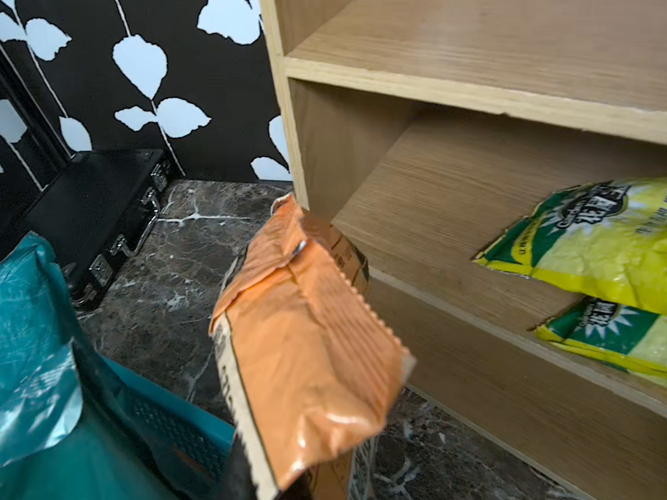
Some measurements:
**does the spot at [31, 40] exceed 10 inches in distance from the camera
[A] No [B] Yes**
B

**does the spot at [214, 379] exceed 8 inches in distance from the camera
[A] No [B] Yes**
B

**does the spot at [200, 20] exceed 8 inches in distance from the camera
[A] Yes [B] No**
A

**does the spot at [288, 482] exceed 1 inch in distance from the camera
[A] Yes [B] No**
A

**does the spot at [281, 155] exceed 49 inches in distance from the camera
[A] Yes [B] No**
B

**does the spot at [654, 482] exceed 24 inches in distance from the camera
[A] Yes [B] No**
B

